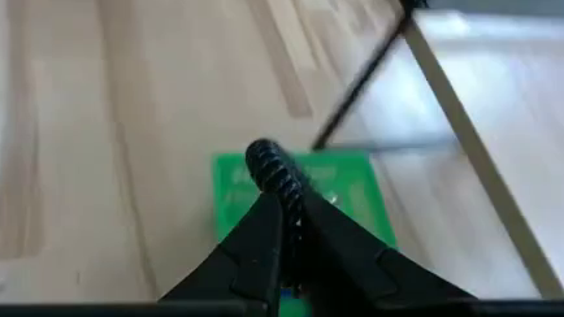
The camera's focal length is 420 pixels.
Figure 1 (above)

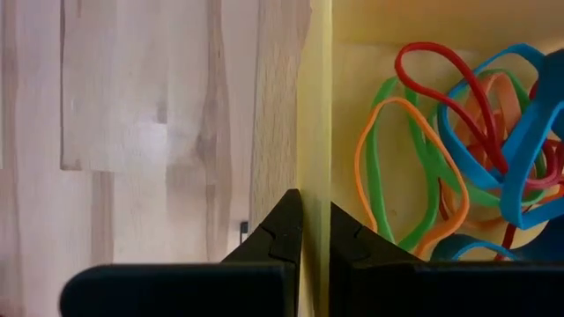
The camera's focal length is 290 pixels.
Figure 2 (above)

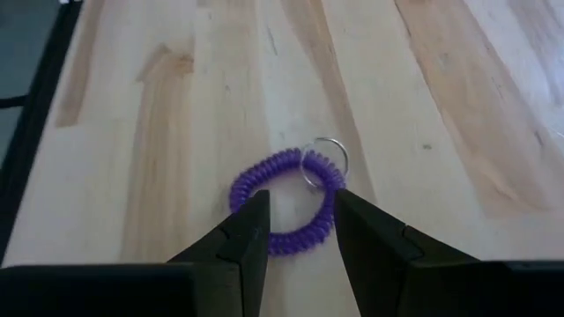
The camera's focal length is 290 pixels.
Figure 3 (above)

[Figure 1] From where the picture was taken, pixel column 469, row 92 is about 0.226m away.
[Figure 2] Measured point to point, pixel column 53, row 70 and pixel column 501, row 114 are 0.324m apart.
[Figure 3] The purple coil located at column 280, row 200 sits 0.139m from the camera.
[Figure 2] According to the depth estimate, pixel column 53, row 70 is 0.238m from the camera.
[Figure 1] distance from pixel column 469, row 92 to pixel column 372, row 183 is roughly 0.090m
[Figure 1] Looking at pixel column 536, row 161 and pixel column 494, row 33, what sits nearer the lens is pixel column 536, row 161.
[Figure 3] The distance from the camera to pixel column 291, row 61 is 0.177m.
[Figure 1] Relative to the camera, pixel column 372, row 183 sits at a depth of 0.290m.
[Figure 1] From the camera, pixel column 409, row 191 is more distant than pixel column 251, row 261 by 0.306m.
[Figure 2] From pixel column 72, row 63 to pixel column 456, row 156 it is 0.293m.
